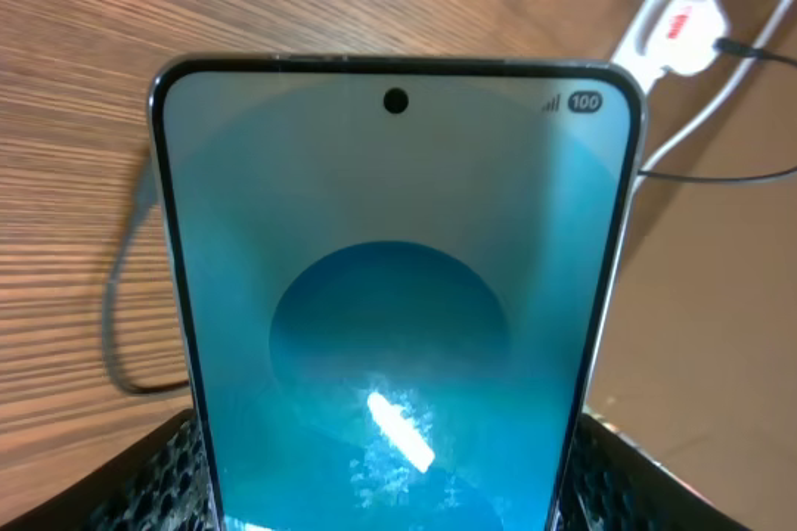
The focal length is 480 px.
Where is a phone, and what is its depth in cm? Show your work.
Location: (393, 189)
Edges: (176, 292), (608, 292)
Apparent span = 608 − 176 = 432 px
Physical span ≈ 7.1 cm
Distance from the camera = focal length × physical span / apparent span = 480 × 7.1 / 432 = 7.9 cm
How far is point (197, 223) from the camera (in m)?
0.07
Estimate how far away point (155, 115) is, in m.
0.07
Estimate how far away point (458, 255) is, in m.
0.08
